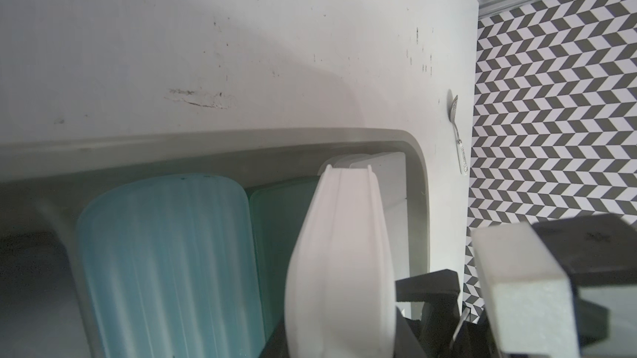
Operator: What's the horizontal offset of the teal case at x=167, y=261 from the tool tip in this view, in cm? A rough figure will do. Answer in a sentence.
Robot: In the left-right direction, the teal case at x=167, y=261 is displaced from the claw by 7 centimeters left.
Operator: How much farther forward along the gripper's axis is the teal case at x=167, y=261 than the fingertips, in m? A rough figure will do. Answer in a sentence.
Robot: The gripper's remaining advance to be level with the teal case at x=167, y=261 is 0.03 meters.
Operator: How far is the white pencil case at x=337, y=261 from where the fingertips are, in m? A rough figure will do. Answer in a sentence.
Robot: The straight-line distance between the gripper tips and the white pencil case at x=337, y=261 is 0.03 meters.
